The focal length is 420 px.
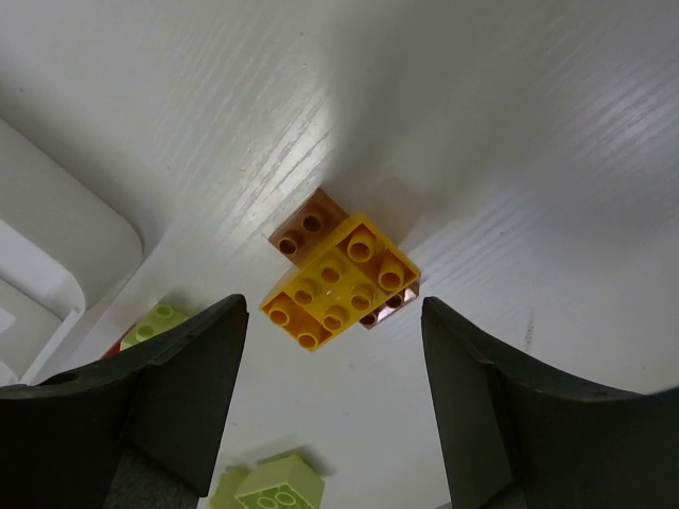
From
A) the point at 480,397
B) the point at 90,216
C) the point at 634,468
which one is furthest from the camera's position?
the point at 90,216

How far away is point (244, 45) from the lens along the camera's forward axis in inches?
5.97

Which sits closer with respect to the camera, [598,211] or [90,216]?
[598,211]

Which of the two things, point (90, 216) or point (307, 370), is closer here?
point (90, 216)

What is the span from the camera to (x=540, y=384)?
0.07 meters

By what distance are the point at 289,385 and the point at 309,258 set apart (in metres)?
0.10

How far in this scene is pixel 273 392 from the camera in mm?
244

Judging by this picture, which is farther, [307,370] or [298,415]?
[298,415]

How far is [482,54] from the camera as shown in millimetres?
140

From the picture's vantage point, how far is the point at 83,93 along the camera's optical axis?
0.566ft

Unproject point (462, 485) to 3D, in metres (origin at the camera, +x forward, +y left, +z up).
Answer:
(0.095, -0.026, -0.054)

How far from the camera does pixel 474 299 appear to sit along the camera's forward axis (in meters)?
0.19

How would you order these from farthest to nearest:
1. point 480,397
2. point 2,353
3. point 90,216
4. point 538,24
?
point 2,353 → point 90,216 → point 538,24 → point 480,397

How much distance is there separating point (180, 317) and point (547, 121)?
0.638ft

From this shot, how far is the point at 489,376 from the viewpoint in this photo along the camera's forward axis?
0.254 ft

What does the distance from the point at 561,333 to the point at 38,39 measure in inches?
9.99

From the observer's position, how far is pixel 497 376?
0.08m

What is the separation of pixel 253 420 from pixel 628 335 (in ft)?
0.69

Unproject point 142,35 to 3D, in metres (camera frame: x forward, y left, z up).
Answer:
(0.156, 0.078, 0.082)

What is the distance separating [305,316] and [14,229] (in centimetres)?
11.7

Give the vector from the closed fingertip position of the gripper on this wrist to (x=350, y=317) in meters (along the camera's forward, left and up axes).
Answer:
(0.021, -0.007, -0.008)

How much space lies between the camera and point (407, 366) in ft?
0.70

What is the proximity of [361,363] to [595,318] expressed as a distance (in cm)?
11.3

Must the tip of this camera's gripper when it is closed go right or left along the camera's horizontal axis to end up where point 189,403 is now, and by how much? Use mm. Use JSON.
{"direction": "left", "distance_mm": 32}

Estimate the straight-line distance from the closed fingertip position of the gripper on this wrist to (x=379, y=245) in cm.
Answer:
2.9

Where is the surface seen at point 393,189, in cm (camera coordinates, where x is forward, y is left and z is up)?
(16.9, -1.8, 2.5)

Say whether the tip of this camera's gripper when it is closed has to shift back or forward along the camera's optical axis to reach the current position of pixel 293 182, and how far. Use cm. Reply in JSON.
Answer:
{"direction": "forward", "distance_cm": 2.6}
